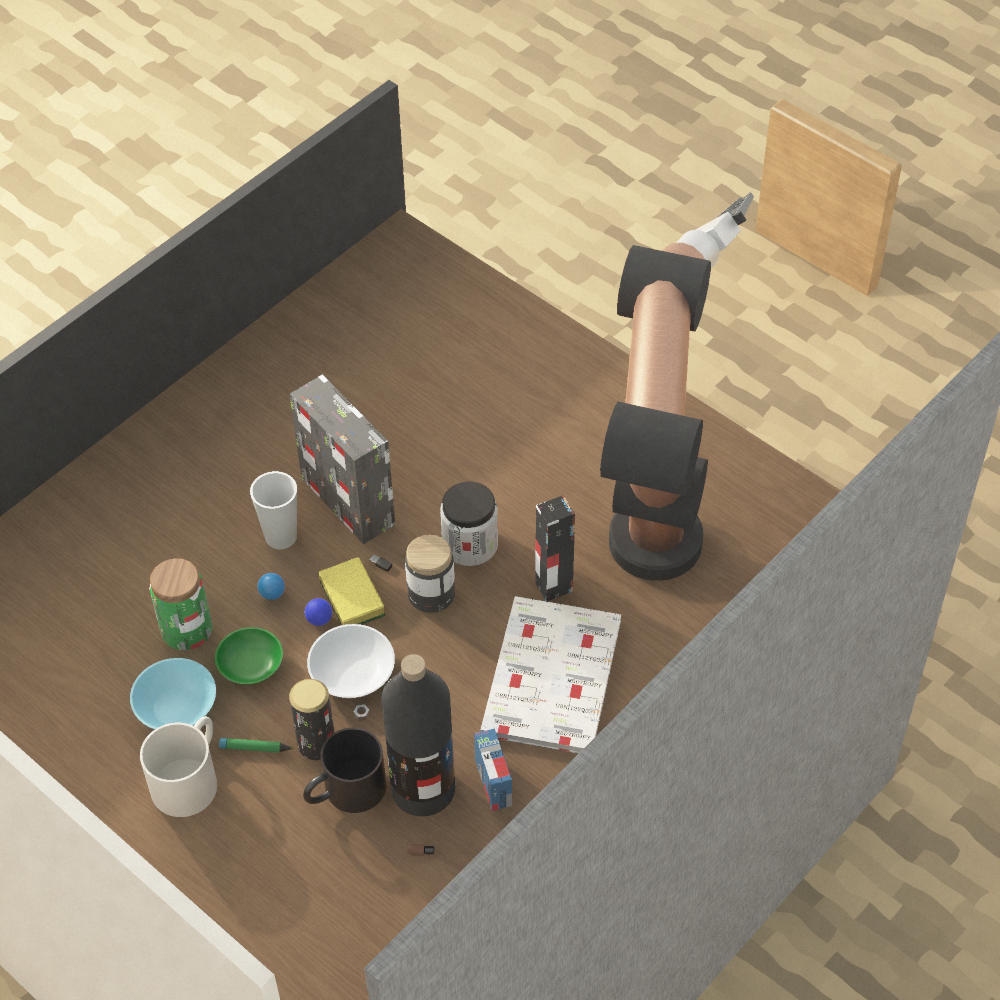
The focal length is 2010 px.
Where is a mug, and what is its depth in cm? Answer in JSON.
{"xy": [350, 771], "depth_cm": 277.3}
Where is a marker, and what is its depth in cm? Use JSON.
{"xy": [253, 745], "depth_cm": 278.9}
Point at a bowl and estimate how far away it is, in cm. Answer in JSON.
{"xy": [351, 660], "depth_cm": 288.4}
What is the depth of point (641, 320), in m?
2.85
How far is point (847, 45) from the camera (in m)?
4.69
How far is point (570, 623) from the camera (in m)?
2.90
